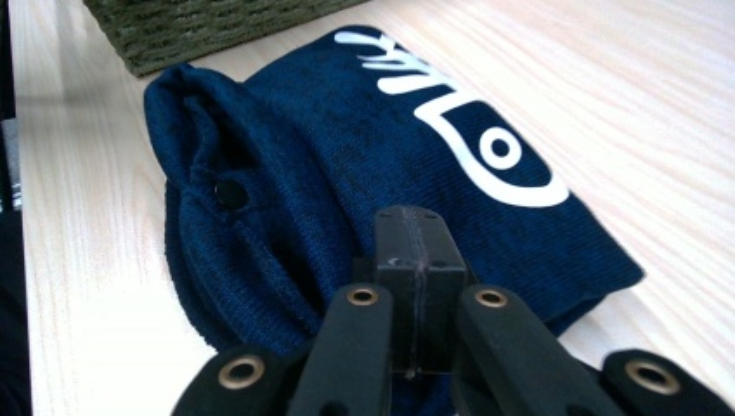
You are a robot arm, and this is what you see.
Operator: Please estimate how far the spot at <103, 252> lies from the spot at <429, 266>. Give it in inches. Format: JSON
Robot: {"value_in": 8.4}
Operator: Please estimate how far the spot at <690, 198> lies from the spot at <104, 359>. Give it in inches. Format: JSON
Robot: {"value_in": 12.5}
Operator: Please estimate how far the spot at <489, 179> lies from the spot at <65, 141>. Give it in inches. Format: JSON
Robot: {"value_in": 11.6}
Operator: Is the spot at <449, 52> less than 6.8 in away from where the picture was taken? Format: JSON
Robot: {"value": false}
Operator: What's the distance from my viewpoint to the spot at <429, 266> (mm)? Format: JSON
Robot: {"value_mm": 78}
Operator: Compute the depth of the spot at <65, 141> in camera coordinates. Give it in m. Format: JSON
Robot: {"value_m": 0.270}
